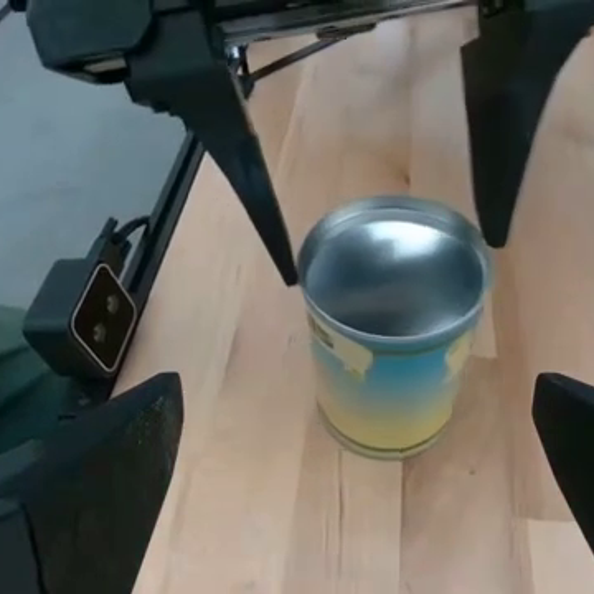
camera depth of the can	6.8 inches
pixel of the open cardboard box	Not in view
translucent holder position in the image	No translucent holder in this image
